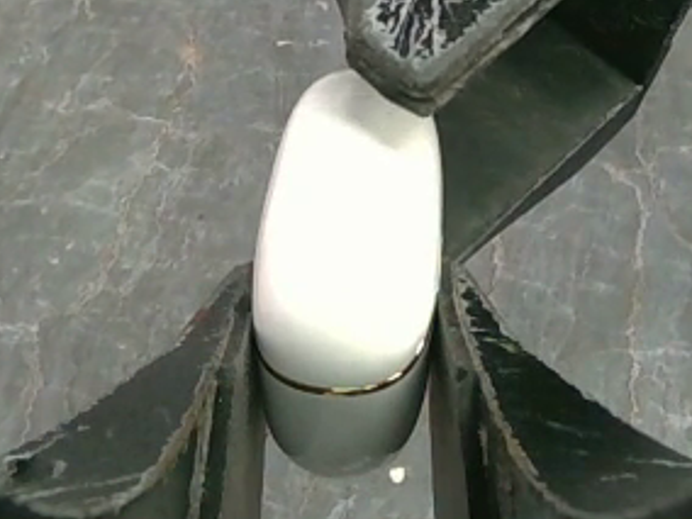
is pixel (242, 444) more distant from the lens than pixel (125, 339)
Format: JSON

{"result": false}

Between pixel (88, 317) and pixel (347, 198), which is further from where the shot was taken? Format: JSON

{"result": "pixel (88, 317)"}

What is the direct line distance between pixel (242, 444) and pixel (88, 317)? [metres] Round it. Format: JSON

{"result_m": 0.36}

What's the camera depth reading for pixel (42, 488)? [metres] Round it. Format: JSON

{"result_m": 0.07}

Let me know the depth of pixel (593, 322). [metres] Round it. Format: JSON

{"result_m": 0.46}

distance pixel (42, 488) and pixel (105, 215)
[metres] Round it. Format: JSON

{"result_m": 0.43}

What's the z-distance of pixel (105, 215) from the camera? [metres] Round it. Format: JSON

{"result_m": 0.48}

